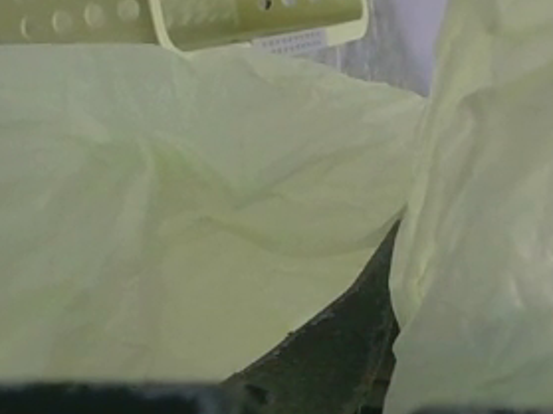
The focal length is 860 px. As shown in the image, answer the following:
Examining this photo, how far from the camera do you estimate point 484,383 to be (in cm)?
7.7

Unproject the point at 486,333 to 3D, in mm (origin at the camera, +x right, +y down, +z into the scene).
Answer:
(19, 12, 77)

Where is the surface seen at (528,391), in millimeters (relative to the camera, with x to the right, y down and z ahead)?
(22, 17, 75)

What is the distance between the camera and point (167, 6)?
1.542ft

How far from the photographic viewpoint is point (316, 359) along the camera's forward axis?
8.8 cm

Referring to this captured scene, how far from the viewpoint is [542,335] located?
0.247ft

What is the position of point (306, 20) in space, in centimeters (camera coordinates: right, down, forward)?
(1.9, -11.0, 50.9)

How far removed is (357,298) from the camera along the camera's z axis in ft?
0.351

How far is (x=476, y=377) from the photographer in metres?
0.077

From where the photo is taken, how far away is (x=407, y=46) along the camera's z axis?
80.7 cm

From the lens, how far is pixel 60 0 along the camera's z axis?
34.1 cm

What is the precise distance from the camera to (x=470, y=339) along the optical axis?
7.7cm
